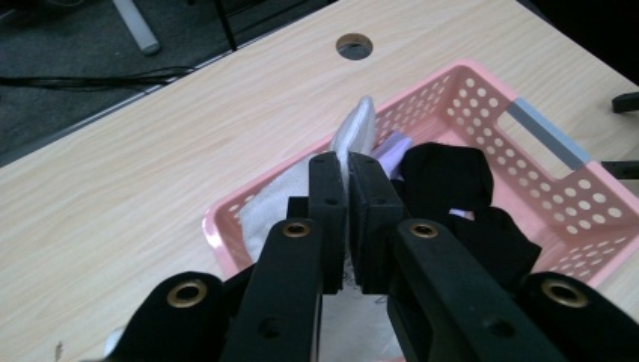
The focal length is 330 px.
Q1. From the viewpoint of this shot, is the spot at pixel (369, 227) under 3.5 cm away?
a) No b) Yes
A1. a) No

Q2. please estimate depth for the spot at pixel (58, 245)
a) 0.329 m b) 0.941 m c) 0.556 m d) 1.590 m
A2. a) 0.329 m

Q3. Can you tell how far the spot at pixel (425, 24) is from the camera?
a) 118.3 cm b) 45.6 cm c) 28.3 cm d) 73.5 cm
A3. b) 45.6 cm

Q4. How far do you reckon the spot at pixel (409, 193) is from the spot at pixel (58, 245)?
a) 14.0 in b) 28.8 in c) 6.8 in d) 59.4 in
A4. a) 14.0 in

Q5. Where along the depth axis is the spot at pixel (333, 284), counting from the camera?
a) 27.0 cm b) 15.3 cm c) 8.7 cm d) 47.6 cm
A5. c) 8.7 cm

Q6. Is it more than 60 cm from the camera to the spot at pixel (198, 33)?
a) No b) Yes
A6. b) Yes

